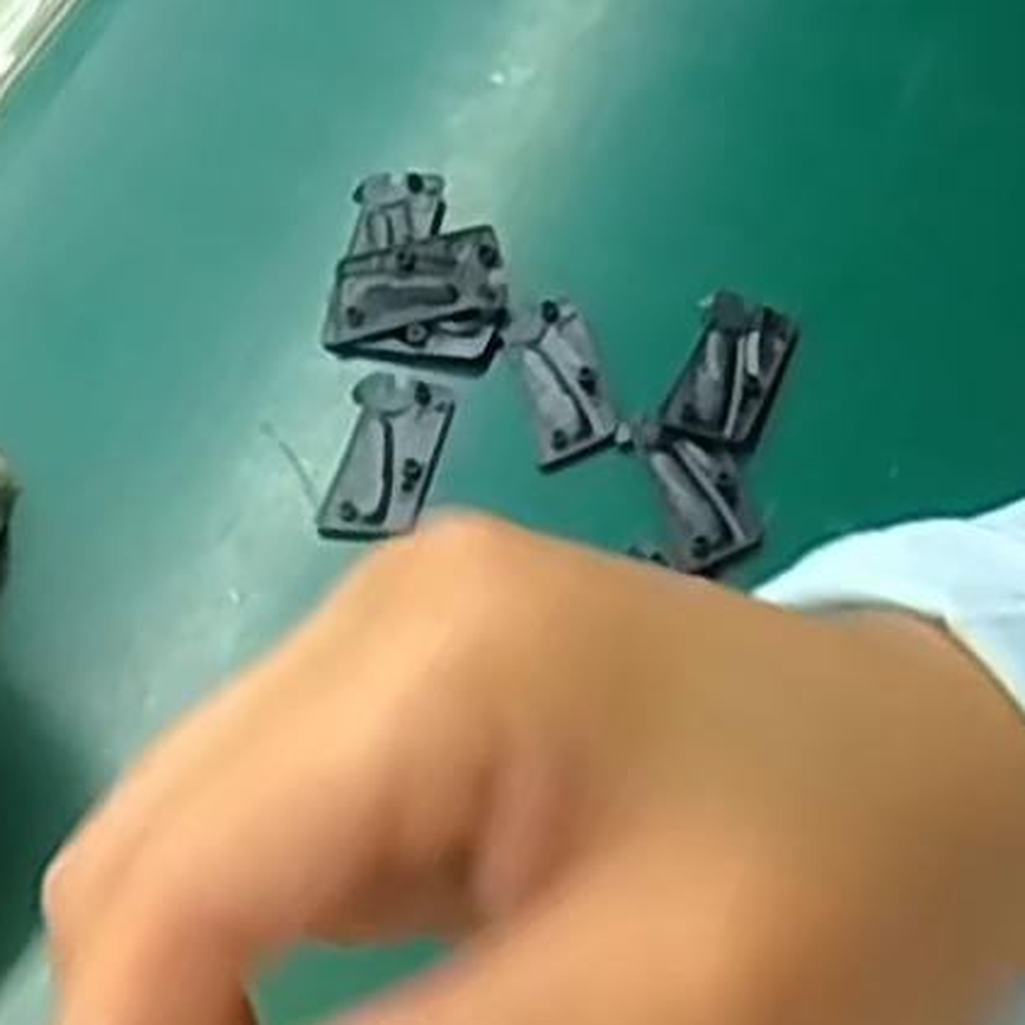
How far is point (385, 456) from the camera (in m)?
0.326
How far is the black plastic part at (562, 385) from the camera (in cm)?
33.5
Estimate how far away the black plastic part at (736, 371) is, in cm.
33.3
